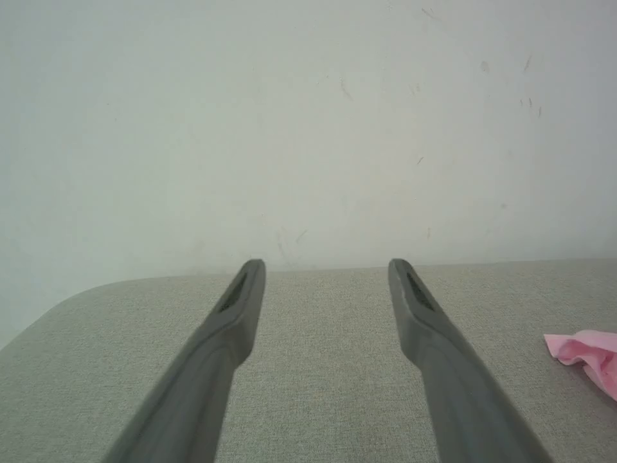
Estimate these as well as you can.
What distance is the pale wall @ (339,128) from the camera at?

47.2 cm

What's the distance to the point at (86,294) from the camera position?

45.5 cm

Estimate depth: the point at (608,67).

40.6 cm

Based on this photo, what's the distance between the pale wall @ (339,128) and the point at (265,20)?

17.2 cm

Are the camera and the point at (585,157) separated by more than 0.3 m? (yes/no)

Yes

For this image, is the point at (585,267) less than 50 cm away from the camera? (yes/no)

Yes

